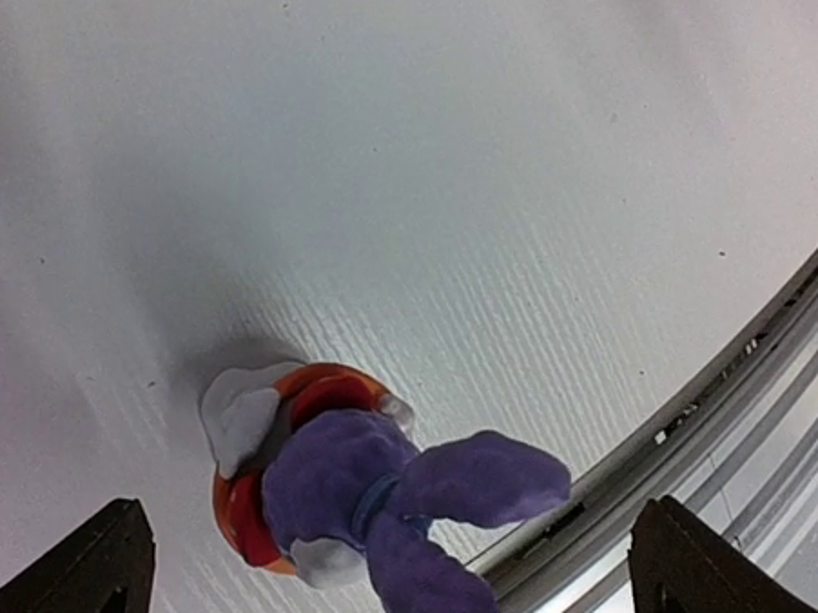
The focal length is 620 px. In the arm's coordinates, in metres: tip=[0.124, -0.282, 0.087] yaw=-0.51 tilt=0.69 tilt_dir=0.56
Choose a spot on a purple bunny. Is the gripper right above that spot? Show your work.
Purple bunny: at (358, 497)
Spot straight below the gripper: (393, 543)
Error right in the picture: about -0.002 m
Error up in the picture: about 0.006 m
Picture right, in the arm's axes = (cos(yaw), sin(yaw)) = (cos(-0.51), sin(-0.51)) = (0.873, -0.488)
Picture up, in the arm's axes = (-sin(yaw), cos(yaw)) = (0.488, 0.873)
Move = error right * picture right + error up * picture up = -0.002 * (0.873, -0.488) + 0.006 * (0.488, 0.873) = (0.001, 0.006) m
New position = tip + move = (0.124, -0.282) + (0.001, 0.006) = (0.125, -0.276) m
Length of the move = sqrt(0.001^2 + 0.006^2) = 0.006 m
Lined up (within 0.02 m)? 0.006 < 0.02, so yes
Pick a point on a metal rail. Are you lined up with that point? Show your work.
Metal rail: at (813, 345)
Spot straight below the gripper: (393, 543)
Error right in the picture: about 0.244 m
Error up in the picture: about 0.019 m
Picture right, in the arm's axes = (cos(yaw), sin(yaw)) = (cos(-0.51), sin(-0.51)) = (0.873, -0.488)
Picture up, in the arm's axes = (-sin(yaw), cos(yaw)) = (0.488, 0.873)
Move = error right * picture right + error up * picture up = 0.244 * (0.873, -0.488) + 0.019 * (0.488, 0.873) = (0.222, -0.102) m
New position = tip + move = (0.124, -0.282) + (0.222, -0.102) = (0.346, -0.384) m
Length of the move = sqrt(0.222^2 + (-0.102)^2) = 0.244 m
Lined up (within 0.02 m)? 0.244 >= 0.02, so no
